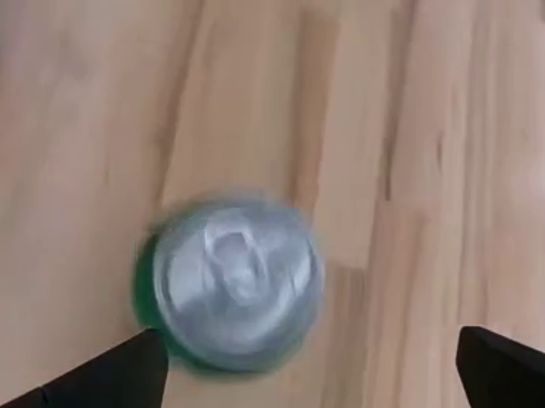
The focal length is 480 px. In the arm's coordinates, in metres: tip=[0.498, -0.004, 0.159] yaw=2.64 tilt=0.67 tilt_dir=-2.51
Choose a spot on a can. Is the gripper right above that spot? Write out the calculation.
Can: at (229, 269)
Where the gripper would land: (264, 353)
Error right in the image ~ -0.013 m
Error up in the image ~ 0.025 m
Image right, in the arm's axes = (cos(yaw), sin(yaw)) = (cos(2.64), sin(2.64)) = (-0.877, 0.481)
Image up, in the arm's axes = (-sin(yaw), cos(yaw)) = (-0.481, -0.877)
Move = error right * image right + error up * image up = -0.013 * (-0.877, 0.481) + 0.025 * (-0.481, -0.877) = (-0.001, -0.028) m
Goal = tip + move = (0.498, -0.004) + (-0.001, -0.028) = (0.497, -0.032) m
Distance to move = sqrt((-0.001)**2 + (-0.028)**2) = 0.028 m
Lined up (within 0.02 m)? 0.028 >= 0.02, so no
